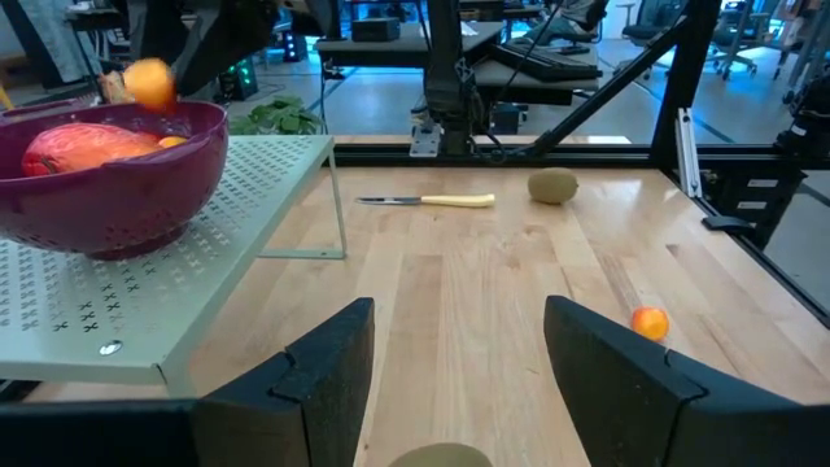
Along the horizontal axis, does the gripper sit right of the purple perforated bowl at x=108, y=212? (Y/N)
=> Y
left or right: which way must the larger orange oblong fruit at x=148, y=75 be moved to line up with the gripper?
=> right
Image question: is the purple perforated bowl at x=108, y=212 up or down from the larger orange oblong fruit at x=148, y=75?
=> down
